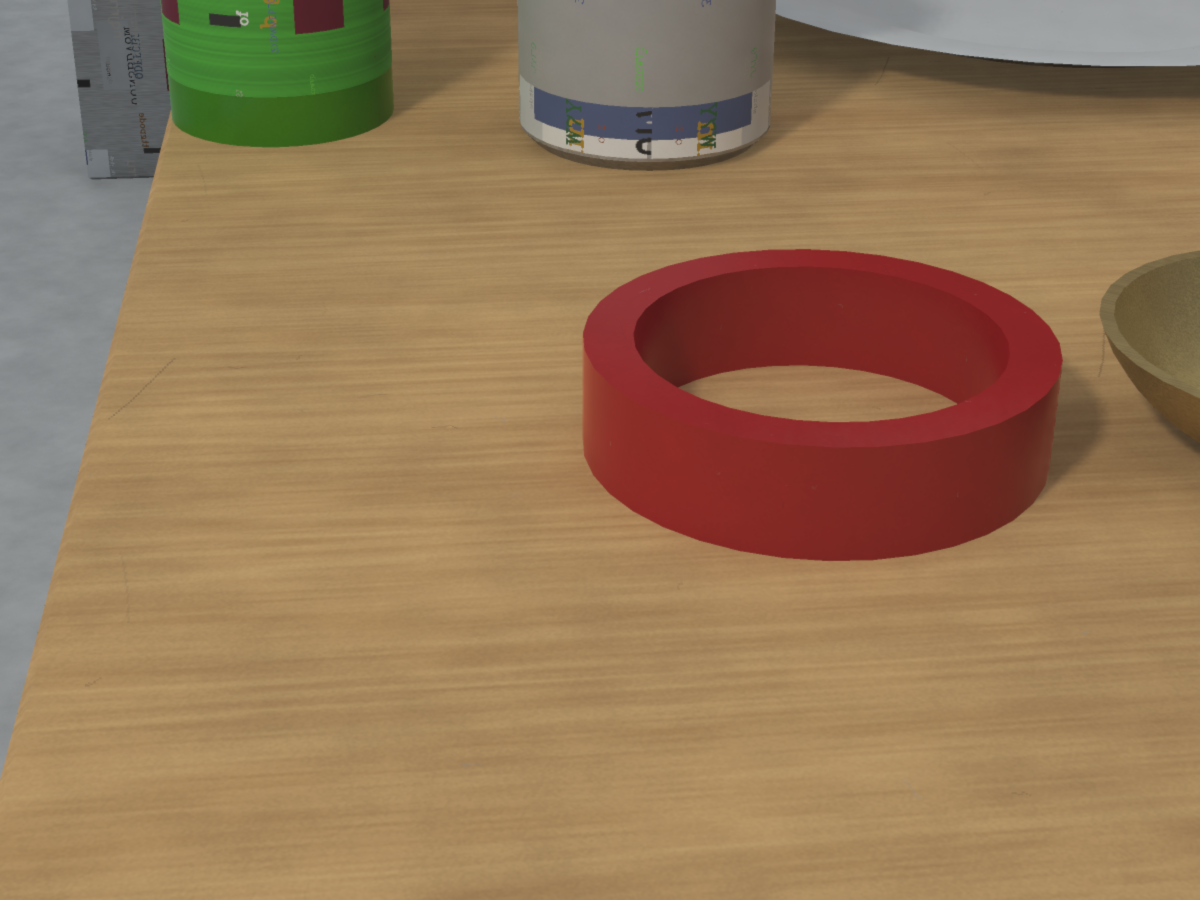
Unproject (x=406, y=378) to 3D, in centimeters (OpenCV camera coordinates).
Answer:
(-4.3, -1.6, 44.6)

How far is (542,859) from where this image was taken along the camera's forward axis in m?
0.299

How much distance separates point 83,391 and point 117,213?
526 millimetres

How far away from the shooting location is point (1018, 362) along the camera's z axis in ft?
1.307

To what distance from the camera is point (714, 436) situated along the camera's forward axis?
0.371m

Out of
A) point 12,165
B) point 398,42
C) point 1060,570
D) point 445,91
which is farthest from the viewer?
point 12,165

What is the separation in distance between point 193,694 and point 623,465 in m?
0.099

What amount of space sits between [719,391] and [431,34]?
291 mm

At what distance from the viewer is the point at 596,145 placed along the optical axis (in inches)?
22.14

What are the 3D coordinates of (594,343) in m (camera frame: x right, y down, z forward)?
(-0.001, -0.021, 0.405)

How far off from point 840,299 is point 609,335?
63 millimetres

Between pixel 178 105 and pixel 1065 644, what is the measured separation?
34.5 centimetres

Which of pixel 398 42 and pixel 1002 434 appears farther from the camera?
pixel 398 42

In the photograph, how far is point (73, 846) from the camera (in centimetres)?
30.1

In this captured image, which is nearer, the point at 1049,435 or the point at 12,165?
the point at 1049,435

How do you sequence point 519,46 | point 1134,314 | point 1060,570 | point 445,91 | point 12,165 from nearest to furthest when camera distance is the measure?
point 1060,570
point 1134,314
point 519,46
point 445,91
point 12,165

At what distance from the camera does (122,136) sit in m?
2.656

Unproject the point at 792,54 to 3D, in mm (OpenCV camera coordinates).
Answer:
(64, -132, 669)

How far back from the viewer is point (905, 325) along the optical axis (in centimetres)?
44.0

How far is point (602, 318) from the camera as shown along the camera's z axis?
0.416 meters

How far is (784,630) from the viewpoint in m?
0.355

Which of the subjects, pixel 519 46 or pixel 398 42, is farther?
pixel 398 42

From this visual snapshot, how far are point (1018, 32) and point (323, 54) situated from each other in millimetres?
246
